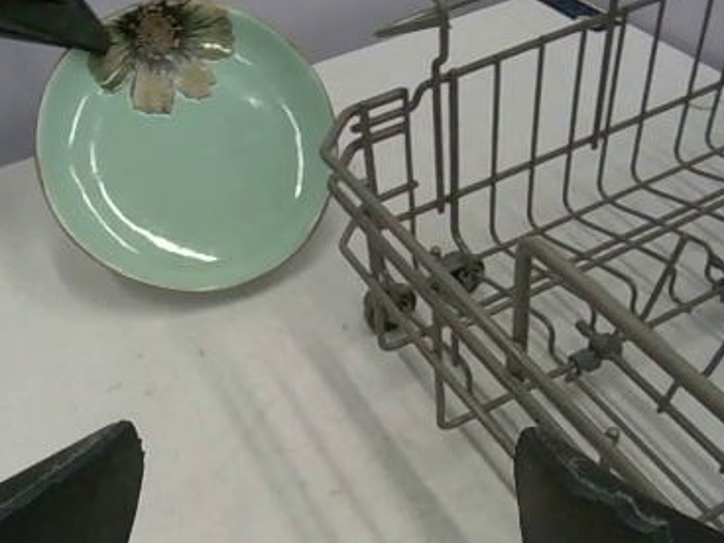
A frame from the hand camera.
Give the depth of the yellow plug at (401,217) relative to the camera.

no yellow plug visible

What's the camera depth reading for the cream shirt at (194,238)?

cream shirt not found

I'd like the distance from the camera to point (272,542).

0.394 m

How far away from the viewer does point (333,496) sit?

0.412 m

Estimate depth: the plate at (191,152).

0.551 m

